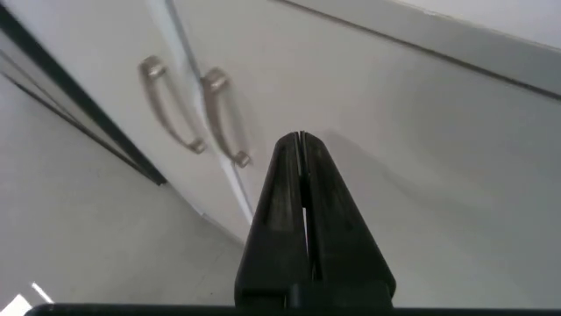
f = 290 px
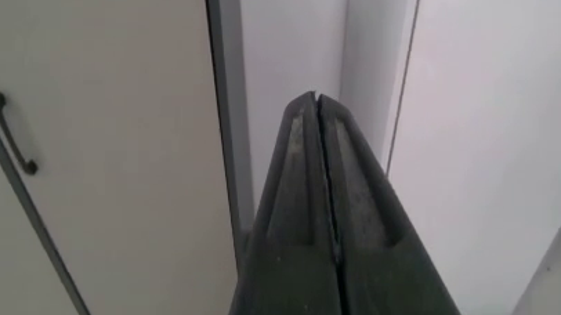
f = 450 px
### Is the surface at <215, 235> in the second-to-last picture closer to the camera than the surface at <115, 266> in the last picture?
No.

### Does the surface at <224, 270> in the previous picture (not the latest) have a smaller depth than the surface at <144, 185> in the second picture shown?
No.

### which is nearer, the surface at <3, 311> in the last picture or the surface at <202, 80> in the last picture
The surface at <202, 80> in the last picture.

